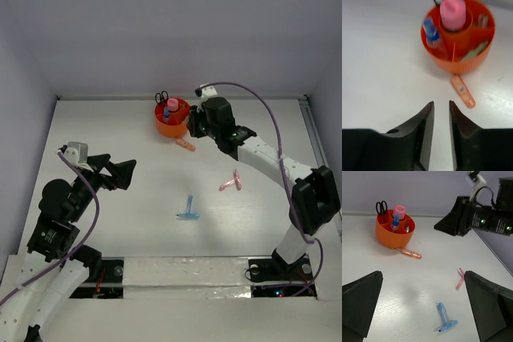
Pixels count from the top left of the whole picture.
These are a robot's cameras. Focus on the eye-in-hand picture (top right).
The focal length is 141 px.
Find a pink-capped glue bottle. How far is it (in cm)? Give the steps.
Location: (452, 14)
Endpoints: (440, 15), (466, 15)
Size in the image = 466 - 440 = 26 px
Actual size ≈ 4.1 cm
Distance = focal length * actual size / size in the image = 141 * 4.1 / 26 = 22.2 cm
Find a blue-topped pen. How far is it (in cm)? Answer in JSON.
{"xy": [429, 29], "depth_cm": 22.9}
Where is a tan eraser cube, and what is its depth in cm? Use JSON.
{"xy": [483, 20], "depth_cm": 28.3}
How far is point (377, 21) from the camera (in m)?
0.438
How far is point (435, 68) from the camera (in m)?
0.370
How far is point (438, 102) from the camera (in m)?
0.347
